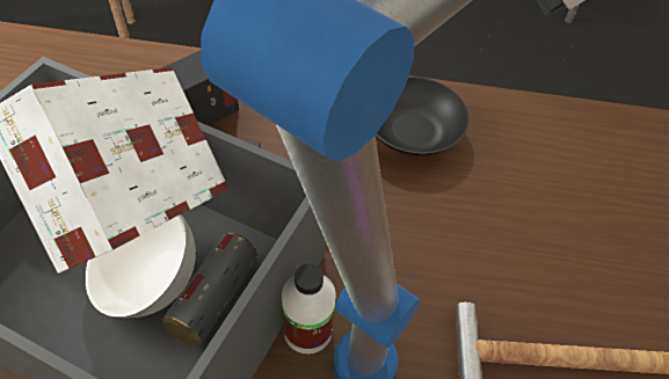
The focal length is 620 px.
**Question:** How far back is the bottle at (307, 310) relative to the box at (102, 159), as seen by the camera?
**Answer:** ~10.5 cm.

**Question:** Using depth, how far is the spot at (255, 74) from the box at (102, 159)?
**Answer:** ~37.9 cm.

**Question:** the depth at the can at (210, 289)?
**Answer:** ~72.3 cm.

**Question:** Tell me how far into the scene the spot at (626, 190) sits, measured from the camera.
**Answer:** ~90.3 cm.

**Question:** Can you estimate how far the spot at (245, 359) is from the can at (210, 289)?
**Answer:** ~10.2 cm.

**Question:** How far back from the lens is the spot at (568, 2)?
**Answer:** ~55.7 cm.

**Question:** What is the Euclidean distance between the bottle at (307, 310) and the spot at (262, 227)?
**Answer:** ~19.2 cm.

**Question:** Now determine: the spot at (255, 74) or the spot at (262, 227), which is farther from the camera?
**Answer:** The spot at (262, 227).

